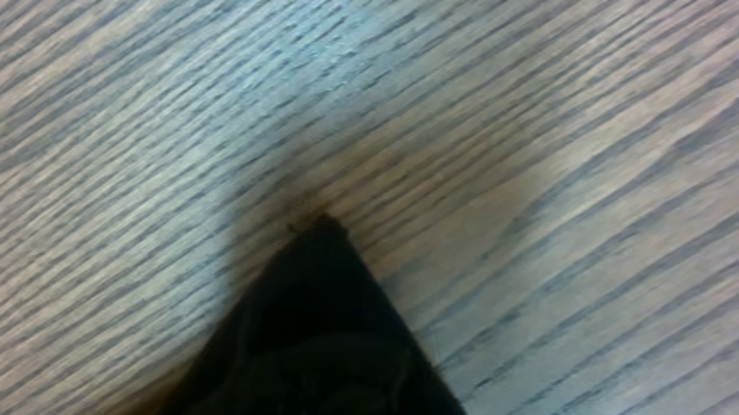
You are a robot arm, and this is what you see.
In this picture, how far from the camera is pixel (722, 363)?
approx. 151 millimeters
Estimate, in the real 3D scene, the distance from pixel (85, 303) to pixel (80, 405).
approx. 32 millimeters
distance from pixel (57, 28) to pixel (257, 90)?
approx. 55 millimeters
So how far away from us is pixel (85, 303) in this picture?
approx. 147 millimeters
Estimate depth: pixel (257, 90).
approx. 140 millimeters
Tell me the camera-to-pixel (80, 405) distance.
approx. 151 millimeters
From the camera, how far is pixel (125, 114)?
approx. 141 millimeters
